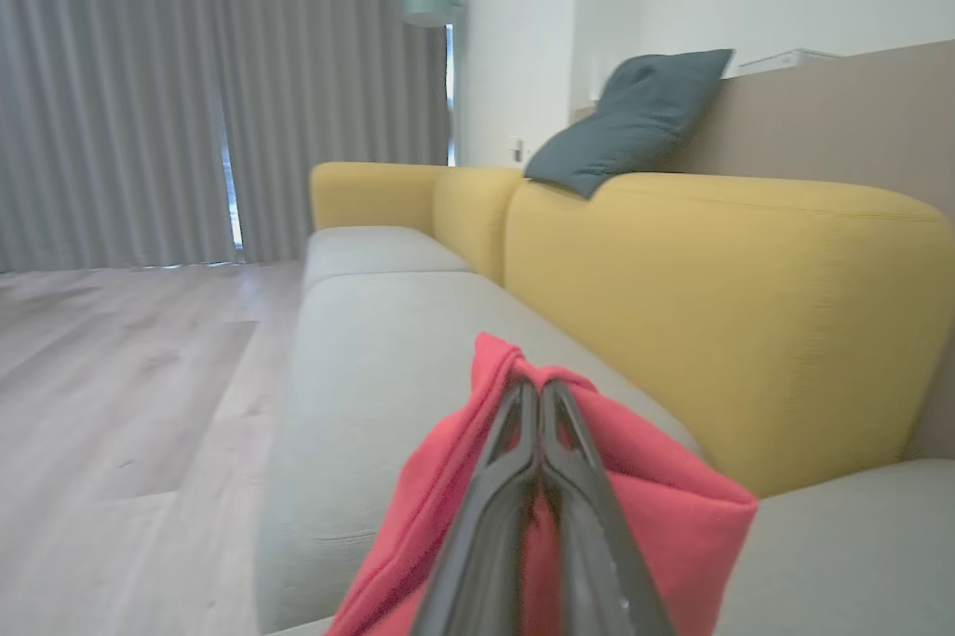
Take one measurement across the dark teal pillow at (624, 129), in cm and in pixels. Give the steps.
Actual span ≈ 41.8 cm
Edge pixels: (568, 188), (699, 52)
Apparent span = √((699 - 568)² + (188 - 52)²) = 189 px
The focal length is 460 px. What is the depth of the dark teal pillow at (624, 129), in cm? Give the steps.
Depth = focal length · actual span / apparent span = 460 · 41.8 / 189 = 101.7 cm
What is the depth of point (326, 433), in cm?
57.1
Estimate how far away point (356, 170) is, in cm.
241.7
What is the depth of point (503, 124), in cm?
232.3
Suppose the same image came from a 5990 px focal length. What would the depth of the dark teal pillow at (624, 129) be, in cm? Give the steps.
Depth = focal length · actual span / apparent span = 5990 · 41.8 / 189 = 1324.8 cm
